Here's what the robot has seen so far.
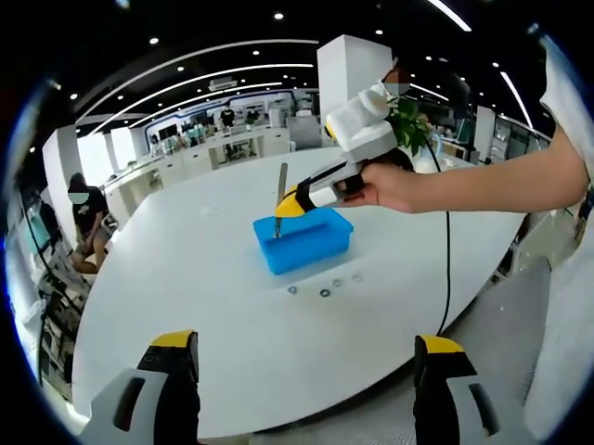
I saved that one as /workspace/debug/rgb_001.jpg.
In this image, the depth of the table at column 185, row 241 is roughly 453 millimetres.
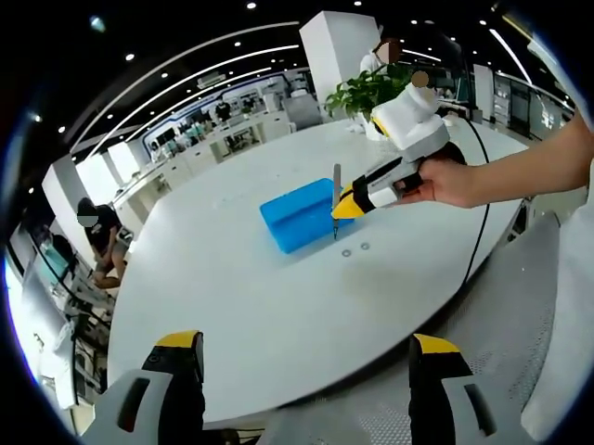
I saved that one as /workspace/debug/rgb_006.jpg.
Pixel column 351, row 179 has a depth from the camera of 512 millimetres.
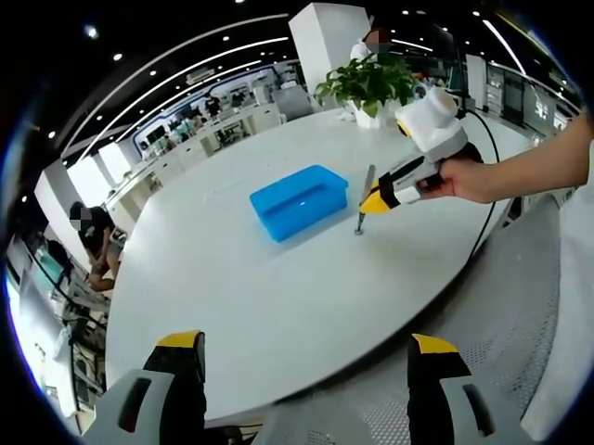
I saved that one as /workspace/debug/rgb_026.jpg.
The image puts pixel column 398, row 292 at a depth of 239 millimetres.
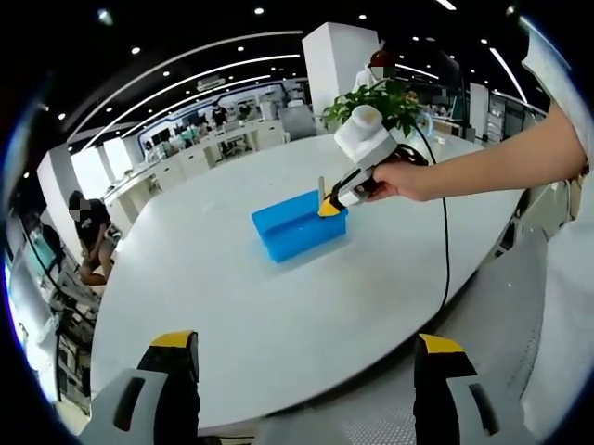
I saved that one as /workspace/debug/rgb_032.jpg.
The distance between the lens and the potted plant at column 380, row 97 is 543 millimetres.
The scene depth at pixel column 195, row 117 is 3789 millimetres.
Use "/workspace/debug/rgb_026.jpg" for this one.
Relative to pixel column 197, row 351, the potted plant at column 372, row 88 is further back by 427 millimetres.
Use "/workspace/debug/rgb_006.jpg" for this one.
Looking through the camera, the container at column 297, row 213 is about 447 millimetres away.
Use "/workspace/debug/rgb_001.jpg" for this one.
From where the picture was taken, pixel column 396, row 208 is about 241 millimetres away.
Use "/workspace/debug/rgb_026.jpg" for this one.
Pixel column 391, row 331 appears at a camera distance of 207 millimetres.
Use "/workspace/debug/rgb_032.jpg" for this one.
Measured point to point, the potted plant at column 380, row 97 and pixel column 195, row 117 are 5289 millimetres apart.
